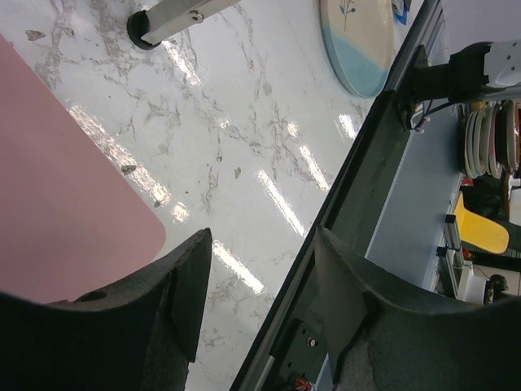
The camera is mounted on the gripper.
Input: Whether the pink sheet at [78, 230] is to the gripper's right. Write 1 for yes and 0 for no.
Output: 0
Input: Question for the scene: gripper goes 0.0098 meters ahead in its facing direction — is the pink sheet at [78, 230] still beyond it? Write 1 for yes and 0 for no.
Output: 1
